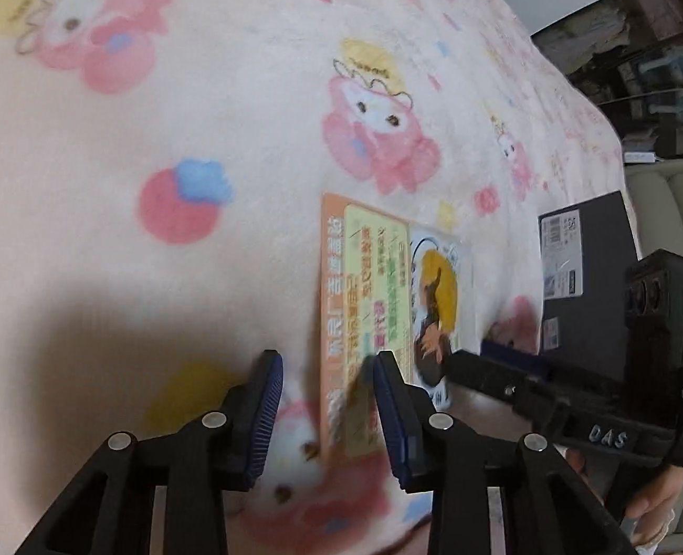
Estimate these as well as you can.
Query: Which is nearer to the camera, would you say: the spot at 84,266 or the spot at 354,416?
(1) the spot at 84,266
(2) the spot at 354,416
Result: 1
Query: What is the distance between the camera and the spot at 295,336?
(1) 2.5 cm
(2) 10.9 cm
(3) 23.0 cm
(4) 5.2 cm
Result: 2
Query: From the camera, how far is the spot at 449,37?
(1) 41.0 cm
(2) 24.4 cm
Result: 2
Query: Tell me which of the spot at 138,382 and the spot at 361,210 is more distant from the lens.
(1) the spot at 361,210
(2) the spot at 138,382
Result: 1
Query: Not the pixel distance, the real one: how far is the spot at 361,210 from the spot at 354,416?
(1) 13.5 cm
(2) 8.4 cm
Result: 2
